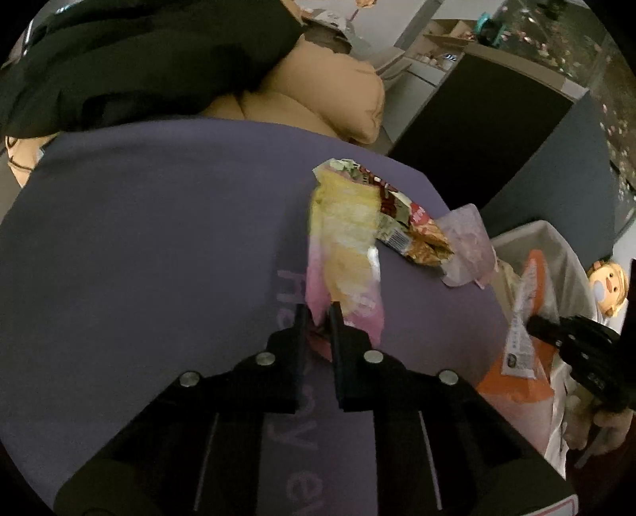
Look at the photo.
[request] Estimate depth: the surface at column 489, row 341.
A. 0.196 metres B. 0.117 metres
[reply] A
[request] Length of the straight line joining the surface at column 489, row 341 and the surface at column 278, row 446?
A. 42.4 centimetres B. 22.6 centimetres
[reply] B
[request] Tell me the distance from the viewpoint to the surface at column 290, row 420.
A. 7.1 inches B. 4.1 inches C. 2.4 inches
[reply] B
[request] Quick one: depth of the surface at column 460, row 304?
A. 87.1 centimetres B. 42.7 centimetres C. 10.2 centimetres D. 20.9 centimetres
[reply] D
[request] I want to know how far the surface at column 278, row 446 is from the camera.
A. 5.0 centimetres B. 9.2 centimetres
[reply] B
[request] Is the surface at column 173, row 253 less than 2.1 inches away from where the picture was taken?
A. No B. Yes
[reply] A
